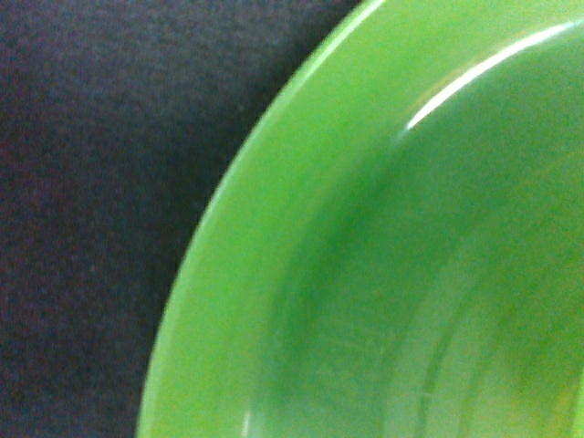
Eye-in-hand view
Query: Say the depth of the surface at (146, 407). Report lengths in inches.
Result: 2.9 in
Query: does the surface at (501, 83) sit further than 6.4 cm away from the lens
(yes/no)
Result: Yes
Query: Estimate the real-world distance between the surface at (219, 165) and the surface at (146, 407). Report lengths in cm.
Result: 4.1 cm
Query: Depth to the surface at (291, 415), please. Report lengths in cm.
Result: 9.1 cm
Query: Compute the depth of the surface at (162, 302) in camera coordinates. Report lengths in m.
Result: 0.096 m
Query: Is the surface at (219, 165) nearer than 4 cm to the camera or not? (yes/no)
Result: No
